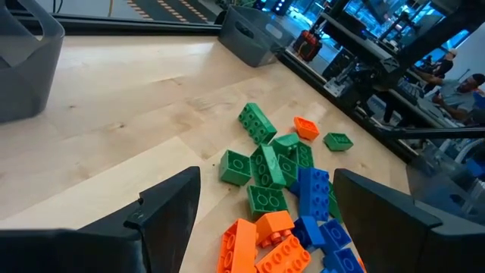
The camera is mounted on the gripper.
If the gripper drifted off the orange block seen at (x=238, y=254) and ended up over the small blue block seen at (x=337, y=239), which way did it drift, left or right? right
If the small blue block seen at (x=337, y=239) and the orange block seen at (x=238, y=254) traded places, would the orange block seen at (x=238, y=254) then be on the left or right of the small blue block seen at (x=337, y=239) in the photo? right
